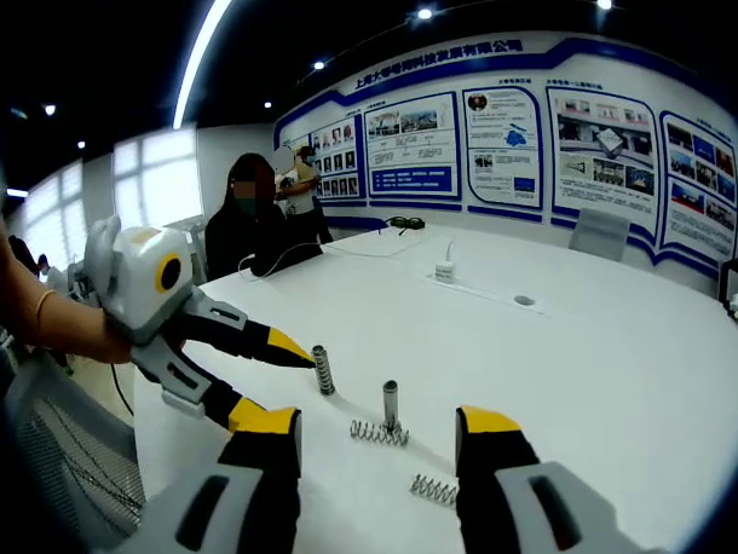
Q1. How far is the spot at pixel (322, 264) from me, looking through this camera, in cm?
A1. 69.0 cm.

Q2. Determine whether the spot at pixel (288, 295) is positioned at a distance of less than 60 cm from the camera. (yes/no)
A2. Yes.

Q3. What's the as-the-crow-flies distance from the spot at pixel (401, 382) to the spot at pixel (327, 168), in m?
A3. 3.627 m.

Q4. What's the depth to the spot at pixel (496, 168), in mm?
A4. 1835 mm.

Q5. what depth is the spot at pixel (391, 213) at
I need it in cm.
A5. 287.7 cm.

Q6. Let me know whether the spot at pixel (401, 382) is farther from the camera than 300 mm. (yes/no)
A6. No.

